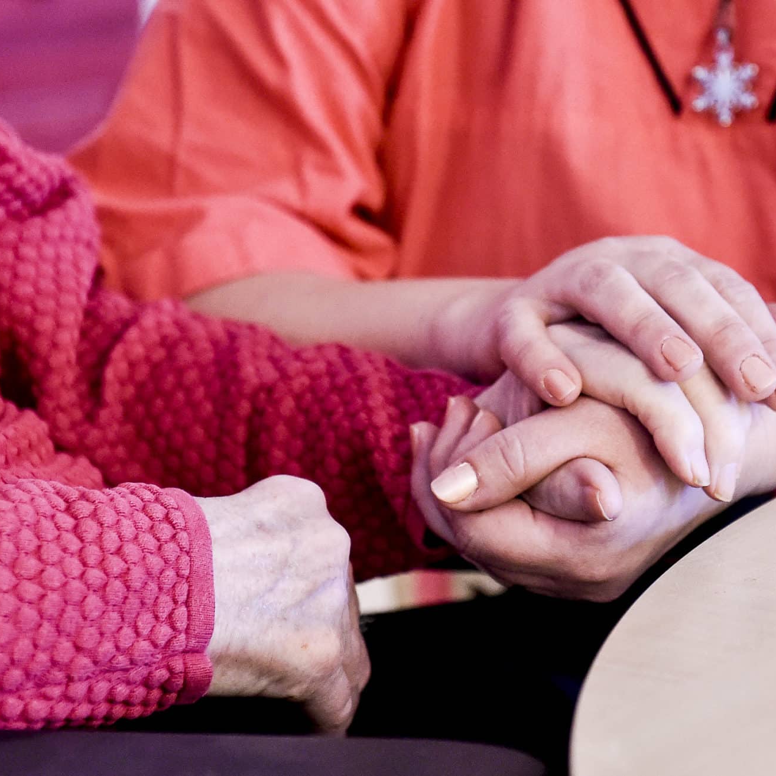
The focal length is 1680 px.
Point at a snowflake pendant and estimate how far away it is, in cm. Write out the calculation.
Location: (725, 84)
Opposite edges: (723, 124), (726, 31)
Span in the image = sqrt((726 - 723)**2 + (124 - 31)**2) = 93 px
True span ~ 4.5 cm
Distance from the camera = focal length * true span / span in the image = 1680 * 4.5 / 93 = 81.3 cm
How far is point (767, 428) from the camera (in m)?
0.644
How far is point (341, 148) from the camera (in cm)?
85.6
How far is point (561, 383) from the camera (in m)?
0.621
